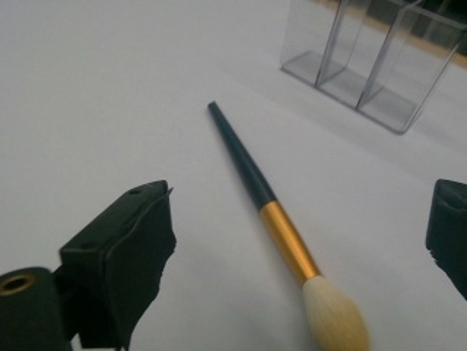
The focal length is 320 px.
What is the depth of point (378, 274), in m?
0.167
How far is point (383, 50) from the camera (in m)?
0.226
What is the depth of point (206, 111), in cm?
23.4
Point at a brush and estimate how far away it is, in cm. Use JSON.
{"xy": [339, 329], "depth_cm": 12.9}
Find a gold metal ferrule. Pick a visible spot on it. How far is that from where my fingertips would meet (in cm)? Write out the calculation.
Where the fingertips would meet: at (295, 194), depth ~ 11.2 cm
Gold metal ferrule: at (276, 221), depth ~ 16.4 cm
Forward = object depth - fingertip depth = 16.4 - 11.2 = 5.2 cm
Right of the fingertips ~ -0.6 cm
Down from the fingertips ~ 1.7 cm
Distance = sqrt(forward**2 + right**2 + down**2) = sqrt(5.2**2 + (-0.6)**2 + 1.7**2) = 5.5 cm
